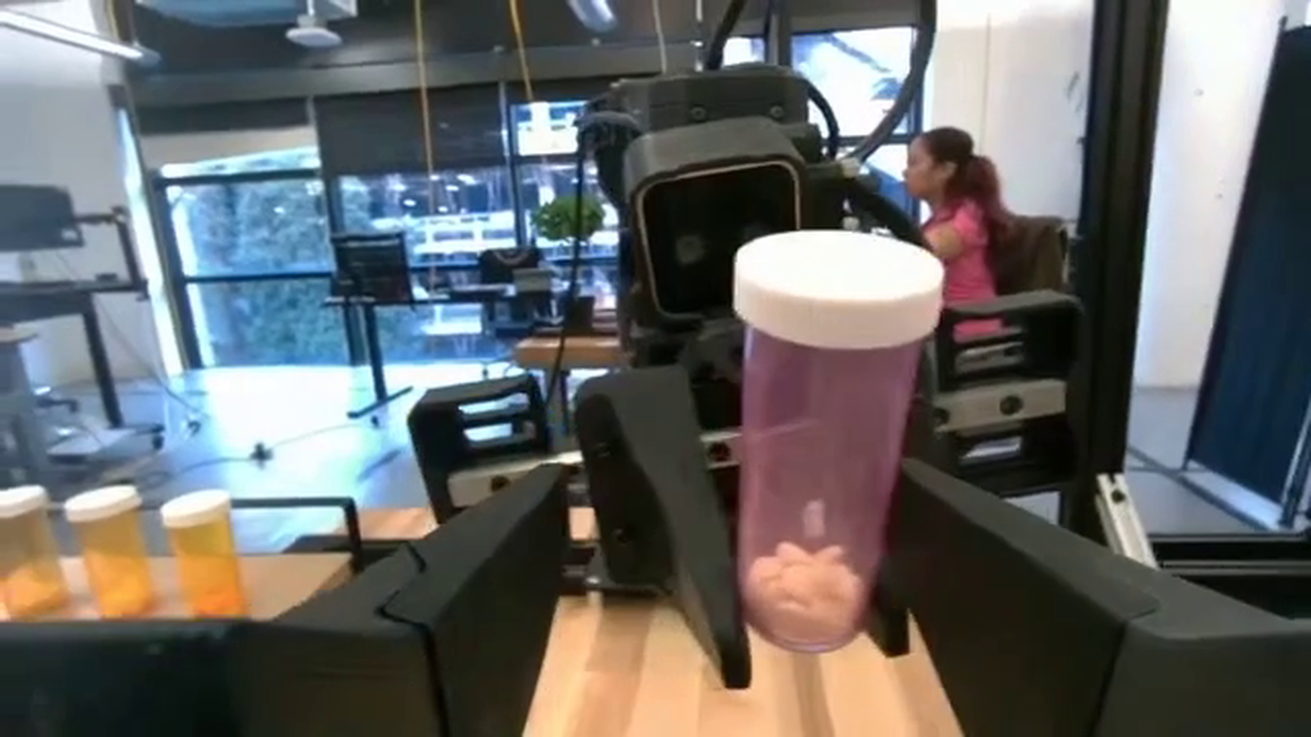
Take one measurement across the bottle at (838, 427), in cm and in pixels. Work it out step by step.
Physical size ≈ 6.5 cm
Opposite edges: (838, 232), (838, 647)
Size in pixels = 647 − 232 = 415 px
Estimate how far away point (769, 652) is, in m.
0.513
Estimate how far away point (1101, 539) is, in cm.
53.9
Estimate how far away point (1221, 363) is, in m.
2.703
